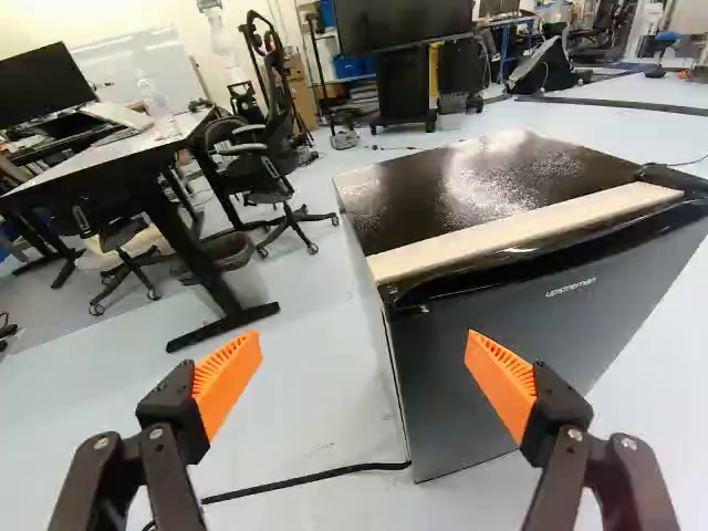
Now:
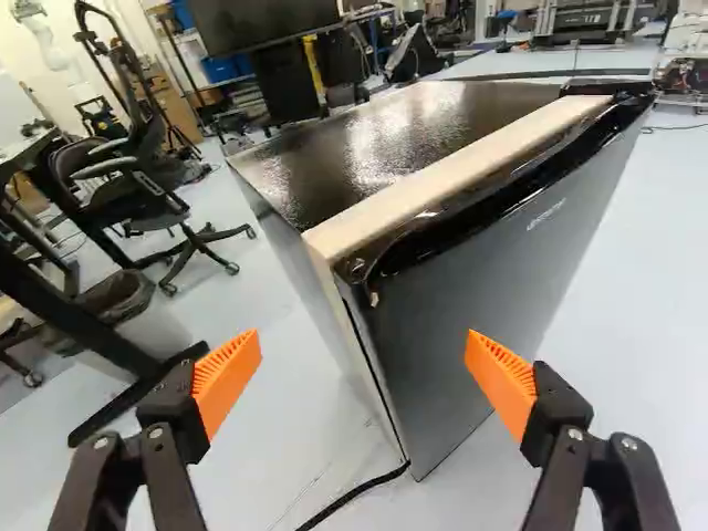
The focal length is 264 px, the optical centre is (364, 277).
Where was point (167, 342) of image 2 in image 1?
[251, 295]
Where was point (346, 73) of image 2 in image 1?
[464, 81]
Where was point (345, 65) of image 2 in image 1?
[465, 74]
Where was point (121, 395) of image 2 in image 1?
[210, 325]
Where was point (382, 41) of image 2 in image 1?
[512, 50]
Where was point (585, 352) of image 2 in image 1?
[633, 433]
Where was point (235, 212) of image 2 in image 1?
[327, 200]
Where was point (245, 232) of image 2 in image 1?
[330, 220]
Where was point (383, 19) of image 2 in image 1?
[519, 27]
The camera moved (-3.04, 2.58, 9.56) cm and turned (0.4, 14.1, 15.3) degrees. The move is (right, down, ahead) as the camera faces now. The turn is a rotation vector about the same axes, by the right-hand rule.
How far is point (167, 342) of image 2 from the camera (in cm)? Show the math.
In image 1: (251, 295)
Lens distortion: small
Corrected for the turn = (251, 295) rotated by (-0.4, -14.1, -15.3) degrees = (175, 343)
Shift in x = 175 − 167 = 8 px, too small to triangulate
Estimated depth ≈ 104.2 cm
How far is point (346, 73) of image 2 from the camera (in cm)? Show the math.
In image 1: (464, 81)
Lens distortion: small
Corrected for the turn = (464, 81) rotated by (-0.4, -14.1, -15.3) degrees = (344, 81)
Shift in y = 81 − 73 = 8 px, too small to triangulate
Estimated depth ≈ 349.1 cm
